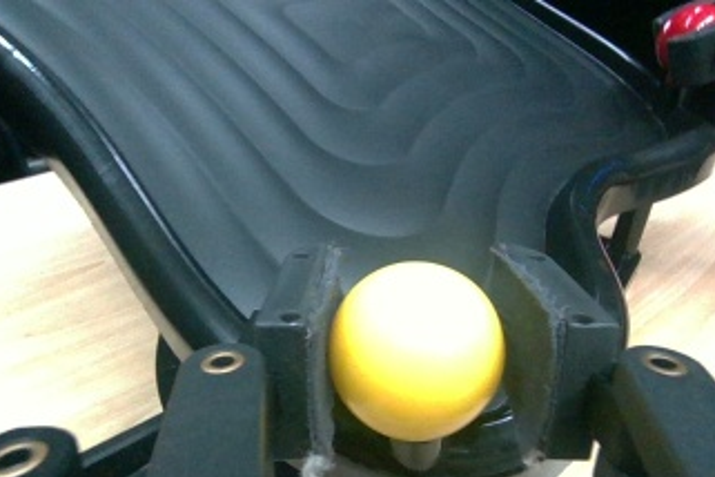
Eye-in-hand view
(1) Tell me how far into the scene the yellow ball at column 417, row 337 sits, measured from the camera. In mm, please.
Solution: I'd estimate 78 mm.
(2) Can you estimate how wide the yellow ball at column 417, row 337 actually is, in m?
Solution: 0.030 m wide.
